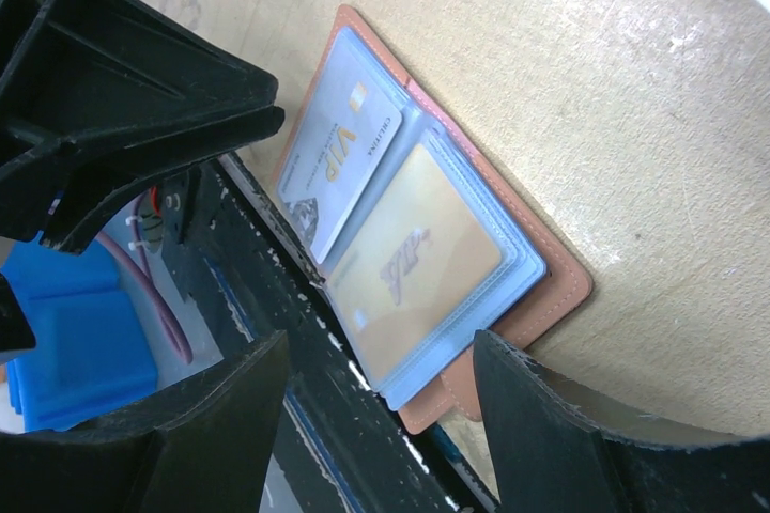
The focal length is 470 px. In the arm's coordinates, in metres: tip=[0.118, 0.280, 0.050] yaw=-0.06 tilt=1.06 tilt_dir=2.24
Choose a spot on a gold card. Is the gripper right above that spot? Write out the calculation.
Gold card: at (420, 257)
Spot straight below the gripper: (439, 330)
Gap right in the image ≈ -0.010 m
Gap up in the image ≈ 0.026 m
Image right, in the arm's axes = (cos(yaw), sin(yaw)) = (cos(-0.06), sin(-0.06)) = (0.998, -0.060)
Image up, in the arm's axes = (-sin(yaw), cos(yaw)) = (0.060, 0.998)
Move = gap right × image right + gap up × image up = -0.010 × (0.998, -0.060) + 0.026 × (0.060, 0.998) = (-0.008, 0.027) m
Target = tip + move = (0.118, 0.280) + (-0.008, 0.027) = (0.110, 0.307) m
Distance to move = √((-0.008)² + 0.027²) = 0.028 m
Lined up (within 0.02 m)? 0.028 ≥ 0.02, so no
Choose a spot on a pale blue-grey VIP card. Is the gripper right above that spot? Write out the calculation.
Pale blue-grey VIP card: at (351, 118)
Spot straight below the gripper: (439, 330)
Gap right in the image ≈ -0.049 m
Gap up in the image ≈ 0.081 m
Image right, in the arm's axes = (cos(yaw), sin(yaw)) = (cos(-0.06), sin(-0.06)) = (0.998, -0.060)
Image up, in the arm's axes = (-sin(yaw), cos(yaw)) = (0.060, 0.998)
Move = gap right × image right + gap up × image up = -0.049 × (0.998, -0.060) + 0.081 × (0.060, 0.998) = (-0.044, 0.084) m
Target = tip + move = (0.118, 0.280) + (-0.044, 0.084) = (0.074, 0.364) m
Distance to move = √((-0.044)² + 0.084²) = 0.095 m
Lined up (within 0.02 m)? 0.095 ≥ 0.02, so no
